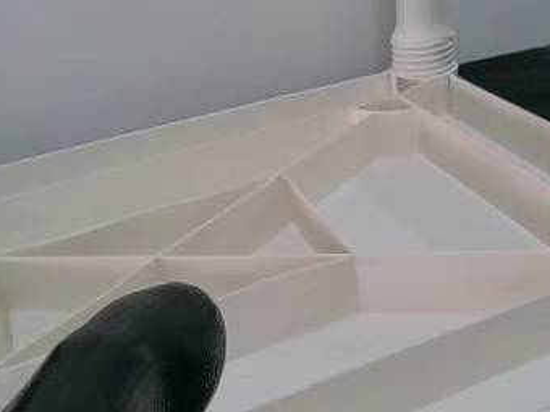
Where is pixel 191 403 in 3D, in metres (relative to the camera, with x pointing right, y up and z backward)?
(-0.011, -0.027, -0.089)

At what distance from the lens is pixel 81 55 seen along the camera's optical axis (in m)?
0.45

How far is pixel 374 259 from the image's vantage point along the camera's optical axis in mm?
252

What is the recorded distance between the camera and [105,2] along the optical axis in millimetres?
445

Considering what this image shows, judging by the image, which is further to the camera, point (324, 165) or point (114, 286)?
point (324, 165)

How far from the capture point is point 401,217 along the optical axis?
32.8 centimetres

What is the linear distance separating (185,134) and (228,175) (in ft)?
0.12

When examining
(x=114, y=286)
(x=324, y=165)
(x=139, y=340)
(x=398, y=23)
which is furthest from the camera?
(x=398, y=23)

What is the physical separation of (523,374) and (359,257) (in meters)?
0.08

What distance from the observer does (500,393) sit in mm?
187

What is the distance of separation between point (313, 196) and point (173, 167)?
0.273 ft

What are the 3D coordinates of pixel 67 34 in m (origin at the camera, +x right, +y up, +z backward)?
(-0.129, 0.107, -0.442)

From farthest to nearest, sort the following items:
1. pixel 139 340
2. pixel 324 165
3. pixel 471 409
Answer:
1. pixel 324 165
2. pixel 471 409
3. pixel 139 340

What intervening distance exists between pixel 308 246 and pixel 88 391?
0.819 feet

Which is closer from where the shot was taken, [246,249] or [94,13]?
[246,249]

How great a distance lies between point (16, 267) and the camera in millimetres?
301

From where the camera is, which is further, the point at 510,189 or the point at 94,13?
the point at 94,13

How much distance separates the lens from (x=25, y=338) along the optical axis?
28.7 cm

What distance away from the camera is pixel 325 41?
51.4cm

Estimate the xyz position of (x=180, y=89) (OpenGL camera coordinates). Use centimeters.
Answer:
(-6.5, 8.1, -48.2)

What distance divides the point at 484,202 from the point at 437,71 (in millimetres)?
144

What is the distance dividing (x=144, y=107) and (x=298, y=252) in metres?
0.21

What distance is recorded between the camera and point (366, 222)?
12.98 inches
